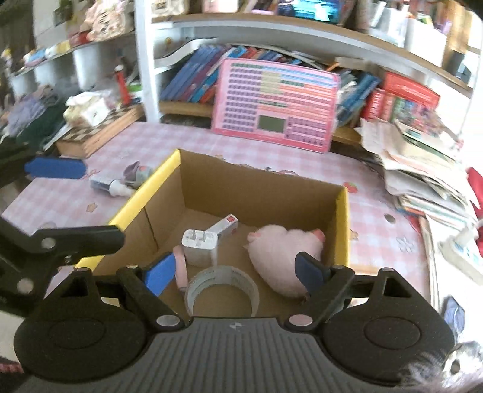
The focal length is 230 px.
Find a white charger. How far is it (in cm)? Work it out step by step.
Location: (200, 245)
Endpoints: (182, 248), (217, 248)
Span in pixels = 217 − 182 = 35 px
Real span ≈ 4.4 cm
Depth = focal length × real span ÷ span in pixels = 230 × 4.4 ÷ 35 = 28.9 cm
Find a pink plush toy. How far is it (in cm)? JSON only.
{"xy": [274, 247], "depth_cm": 26.6}
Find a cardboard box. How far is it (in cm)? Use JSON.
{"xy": [193, 190], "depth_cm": 35.5}
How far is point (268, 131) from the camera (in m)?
0.565
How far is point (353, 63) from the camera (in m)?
0.500
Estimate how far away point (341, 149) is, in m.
0.586
